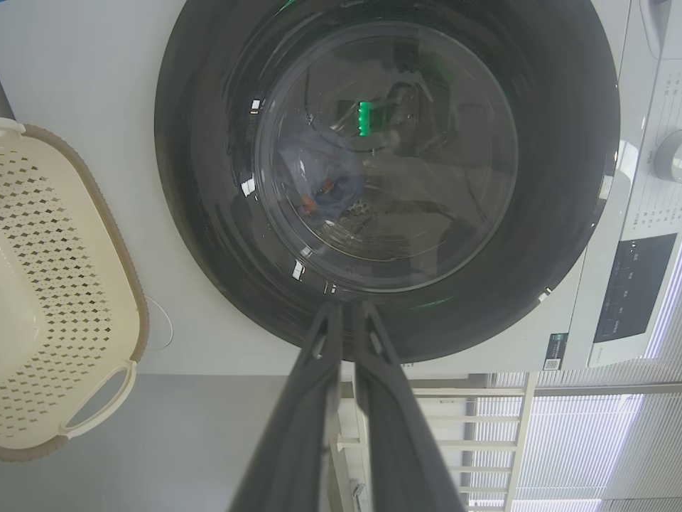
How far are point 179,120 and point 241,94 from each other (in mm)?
71

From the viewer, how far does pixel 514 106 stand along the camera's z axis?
1.156 feet

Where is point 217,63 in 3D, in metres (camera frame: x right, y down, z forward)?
(-0.119, -0.187, 0.347)

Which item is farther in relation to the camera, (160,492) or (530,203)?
(160,492)

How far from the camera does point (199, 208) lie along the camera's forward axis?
403 mm

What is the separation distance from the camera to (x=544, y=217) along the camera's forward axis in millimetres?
369

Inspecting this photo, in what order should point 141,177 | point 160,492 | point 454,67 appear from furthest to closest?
point 160,492, point 141,177, point 454,67

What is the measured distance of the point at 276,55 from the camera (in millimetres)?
357

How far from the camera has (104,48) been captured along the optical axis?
1.255 ft

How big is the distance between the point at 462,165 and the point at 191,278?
1.254 ft

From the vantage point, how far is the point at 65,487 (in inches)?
18.25

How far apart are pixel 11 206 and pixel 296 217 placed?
33.6cm

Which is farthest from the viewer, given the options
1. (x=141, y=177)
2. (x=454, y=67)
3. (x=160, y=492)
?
(x=160, y=492)

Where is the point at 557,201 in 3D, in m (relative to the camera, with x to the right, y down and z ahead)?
(0.235, -0.059, 0.361)

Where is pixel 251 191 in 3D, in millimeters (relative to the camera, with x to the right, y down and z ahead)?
(-103, -74, 412)

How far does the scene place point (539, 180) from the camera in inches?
14.28

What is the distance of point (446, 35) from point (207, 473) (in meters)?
0.97

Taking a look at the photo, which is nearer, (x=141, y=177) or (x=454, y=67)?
(x=454, y=67)

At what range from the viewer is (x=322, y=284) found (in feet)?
1.48

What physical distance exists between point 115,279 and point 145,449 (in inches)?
14.80

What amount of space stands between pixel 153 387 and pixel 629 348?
0.82 meters

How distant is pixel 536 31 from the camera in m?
0.31

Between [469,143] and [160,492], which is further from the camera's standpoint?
[160,492]
